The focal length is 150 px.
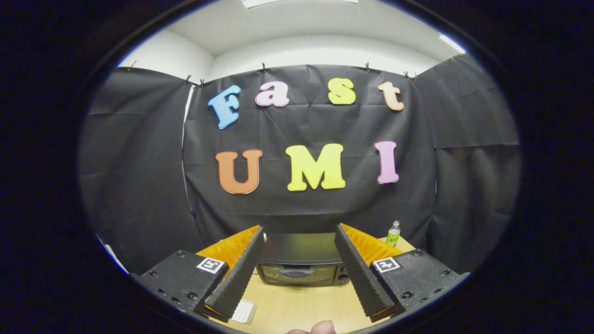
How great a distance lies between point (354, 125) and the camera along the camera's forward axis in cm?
90.3

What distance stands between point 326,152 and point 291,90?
56.8 cm

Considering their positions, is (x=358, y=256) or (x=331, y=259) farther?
(x=331, y=259)

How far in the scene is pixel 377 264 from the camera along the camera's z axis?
6.2 centimetres

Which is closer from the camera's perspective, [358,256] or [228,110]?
[358,256]

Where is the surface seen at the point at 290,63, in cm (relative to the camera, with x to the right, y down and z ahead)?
(-9.1, -100.6, 93.0)

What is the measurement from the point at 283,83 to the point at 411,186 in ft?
4.133

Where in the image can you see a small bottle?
[393, 234]

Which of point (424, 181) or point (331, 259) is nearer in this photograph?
point (331, 259)

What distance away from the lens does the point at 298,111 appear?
89.9 cm

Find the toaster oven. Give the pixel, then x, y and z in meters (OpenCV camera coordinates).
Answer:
(300, 259), at (-0.001, 0.344, 0.409)

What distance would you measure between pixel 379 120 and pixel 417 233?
41.55 inches

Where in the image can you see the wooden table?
(297,304)

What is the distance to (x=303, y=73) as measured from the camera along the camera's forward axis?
91.6 cm

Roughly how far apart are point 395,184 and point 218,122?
1326 millimetres

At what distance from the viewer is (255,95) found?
909mm

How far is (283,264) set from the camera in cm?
38.2

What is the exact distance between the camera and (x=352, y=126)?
903 millimetres

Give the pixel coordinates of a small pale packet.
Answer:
(244, 312)

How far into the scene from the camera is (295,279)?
375 mm

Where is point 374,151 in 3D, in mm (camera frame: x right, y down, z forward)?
(476, -133, 881)
